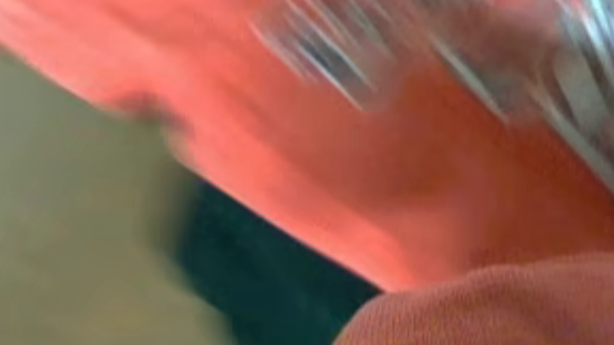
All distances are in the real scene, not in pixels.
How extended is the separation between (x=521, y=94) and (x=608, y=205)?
0.147 ft

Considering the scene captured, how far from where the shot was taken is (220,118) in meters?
0.255

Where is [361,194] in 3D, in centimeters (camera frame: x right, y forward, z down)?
(1.9, 23.3, 0.7)

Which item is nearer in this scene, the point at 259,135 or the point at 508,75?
the point at 508,75

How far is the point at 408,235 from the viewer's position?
8.89 inches

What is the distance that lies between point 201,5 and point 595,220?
0.540 feet

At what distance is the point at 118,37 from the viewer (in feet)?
0.926

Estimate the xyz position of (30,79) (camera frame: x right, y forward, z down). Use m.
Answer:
(-0.118, 0.297, -0.040)

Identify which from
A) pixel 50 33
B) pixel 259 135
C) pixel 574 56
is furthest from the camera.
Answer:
pixel 50 33

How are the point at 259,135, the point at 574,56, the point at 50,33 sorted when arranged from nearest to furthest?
the point at 574,56 < the point at 259,135 < the point at 50,33

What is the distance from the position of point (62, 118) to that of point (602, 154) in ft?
0.684

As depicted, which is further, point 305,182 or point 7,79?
point 7,79

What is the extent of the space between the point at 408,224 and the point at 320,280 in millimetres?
34

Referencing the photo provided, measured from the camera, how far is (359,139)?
23.8 centimetres

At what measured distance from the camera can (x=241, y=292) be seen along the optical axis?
24.4 cm

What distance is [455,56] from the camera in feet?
0.774

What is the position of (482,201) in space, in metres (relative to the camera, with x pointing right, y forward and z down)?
(0.057, 0.223, 0.009)

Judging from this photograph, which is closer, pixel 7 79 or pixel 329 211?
pixel 329 211

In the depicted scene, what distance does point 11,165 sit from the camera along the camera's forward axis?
292 mm

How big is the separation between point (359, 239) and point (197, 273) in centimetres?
6.6

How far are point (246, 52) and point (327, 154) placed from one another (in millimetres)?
53

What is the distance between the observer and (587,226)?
215 mm

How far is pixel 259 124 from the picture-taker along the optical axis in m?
0.250
